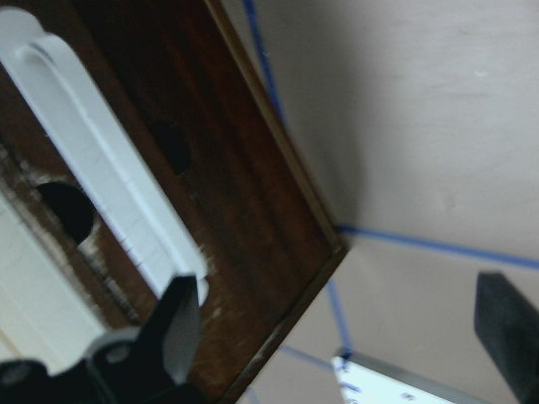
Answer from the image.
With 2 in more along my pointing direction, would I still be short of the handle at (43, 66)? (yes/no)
Yes

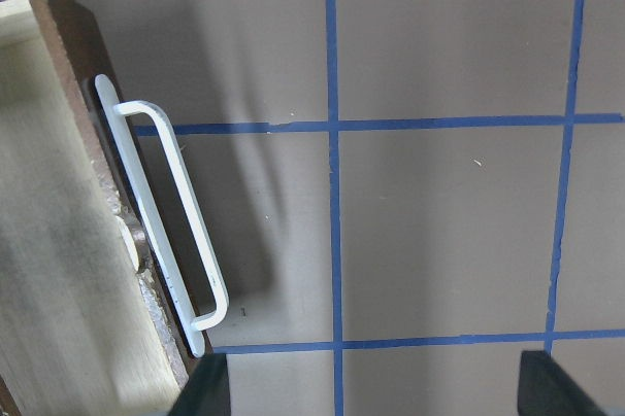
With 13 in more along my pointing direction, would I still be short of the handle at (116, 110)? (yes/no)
No

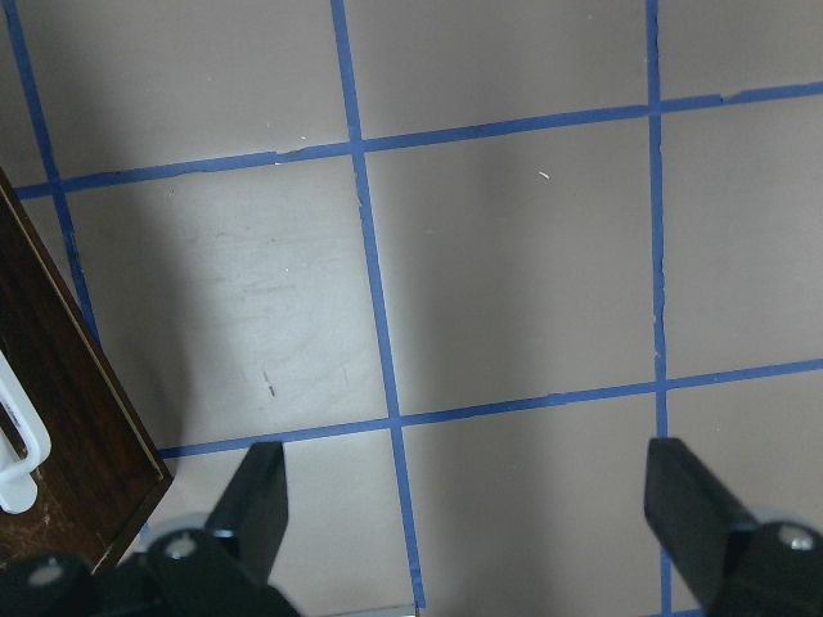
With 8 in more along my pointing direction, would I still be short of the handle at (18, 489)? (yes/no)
No

